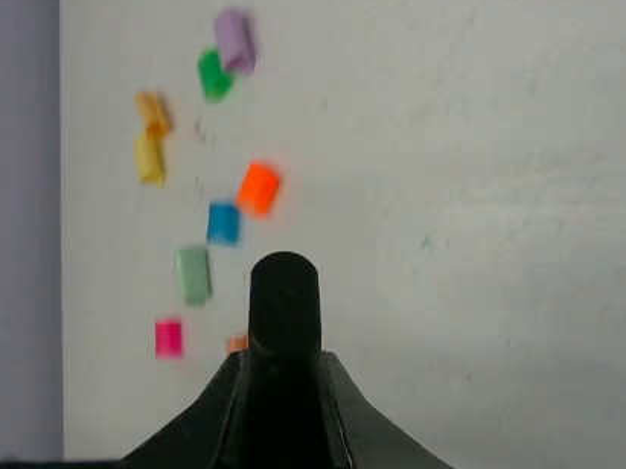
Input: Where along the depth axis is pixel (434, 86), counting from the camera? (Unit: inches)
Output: 12.3 in.
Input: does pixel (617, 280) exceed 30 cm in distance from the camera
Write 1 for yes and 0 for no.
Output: 0
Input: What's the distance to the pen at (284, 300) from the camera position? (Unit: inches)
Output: 4.2 in.
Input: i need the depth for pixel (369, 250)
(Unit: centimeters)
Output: 33.9 cm.
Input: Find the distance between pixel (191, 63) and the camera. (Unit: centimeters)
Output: 48.2 cm.
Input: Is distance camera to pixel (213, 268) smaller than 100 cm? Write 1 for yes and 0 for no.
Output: 1
